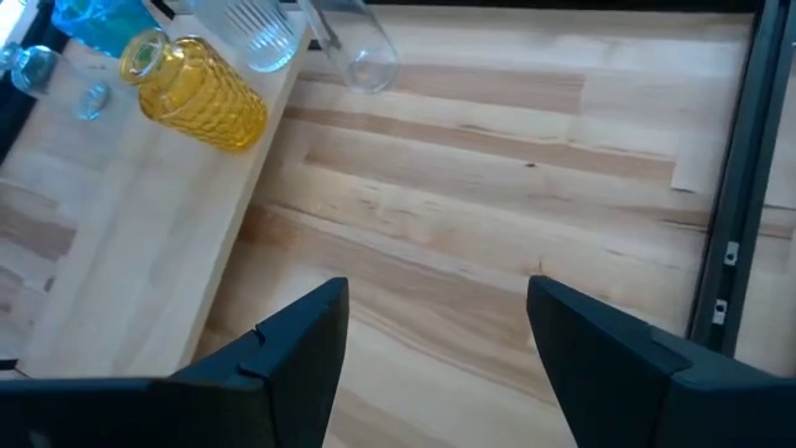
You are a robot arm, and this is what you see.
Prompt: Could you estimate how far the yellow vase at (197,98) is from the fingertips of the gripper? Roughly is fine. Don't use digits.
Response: twenty-seven centimetres

